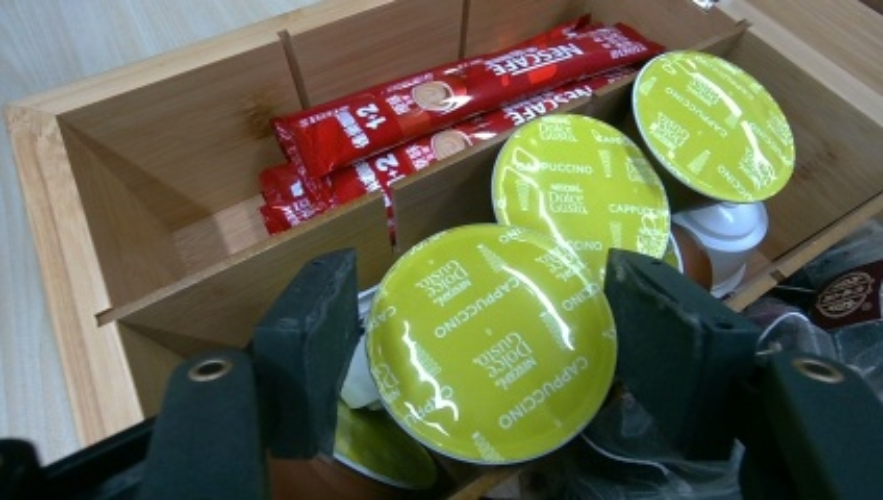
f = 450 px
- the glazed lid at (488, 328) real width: 4.6 centimeters
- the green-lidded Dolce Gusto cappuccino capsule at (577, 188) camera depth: 12.2 centimeters
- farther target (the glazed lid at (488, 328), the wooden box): The wooden box
